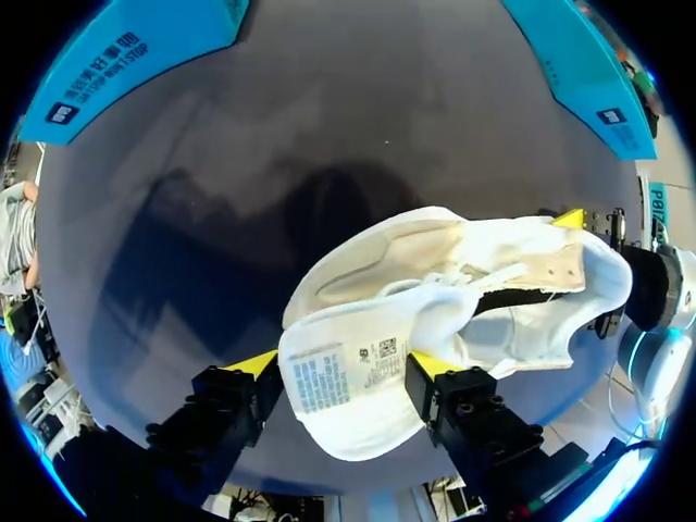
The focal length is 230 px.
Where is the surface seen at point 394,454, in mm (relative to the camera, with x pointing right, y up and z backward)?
(65, -252, -228)

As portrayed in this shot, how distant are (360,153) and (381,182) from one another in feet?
0.089

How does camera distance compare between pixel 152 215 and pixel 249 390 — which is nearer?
pixel 249 390

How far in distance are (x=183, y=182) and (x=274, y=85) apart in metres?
0.112

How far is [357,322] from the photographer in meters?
0.092

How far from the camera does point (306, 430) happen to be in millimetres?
207

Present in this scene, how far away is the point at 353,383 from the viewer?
94 millimetres

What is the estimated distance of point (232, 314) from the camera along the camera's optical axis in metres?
0.176

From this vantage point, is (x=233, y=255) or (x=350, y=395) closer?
(x=350, y=395)

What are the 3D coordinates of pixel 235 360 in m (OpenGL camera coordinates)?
(-0.103, -0.088, -0.184)

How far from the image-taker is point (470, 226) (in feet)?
0.513

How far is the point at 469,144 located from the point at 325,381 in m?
0.210

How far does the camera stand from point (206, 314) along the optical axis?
0.174 metres

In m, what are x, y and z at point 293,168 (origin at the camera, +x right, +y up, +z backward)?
(-0.040, 0.074, -0.158)

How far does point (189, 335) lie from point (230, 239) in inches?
4.16

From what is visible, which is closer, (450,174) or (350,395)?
(350,395)

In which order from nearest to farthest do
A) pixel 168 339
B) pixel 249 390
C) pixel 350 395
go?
pixel 249 390 → pixel 350 395 → pixel 168 339

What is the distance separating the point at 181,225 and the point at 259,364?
5.74 inches

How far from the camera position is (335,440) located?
9.2cm

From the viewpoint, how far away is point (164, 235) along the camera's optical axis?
0.157 meters

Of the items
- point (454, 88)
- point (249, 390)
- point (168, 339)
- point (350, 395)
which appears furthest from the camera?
point (168, 339)

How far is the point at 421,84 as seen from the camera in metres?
0.149

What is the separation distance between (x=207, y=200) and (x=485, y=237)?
0.742ft
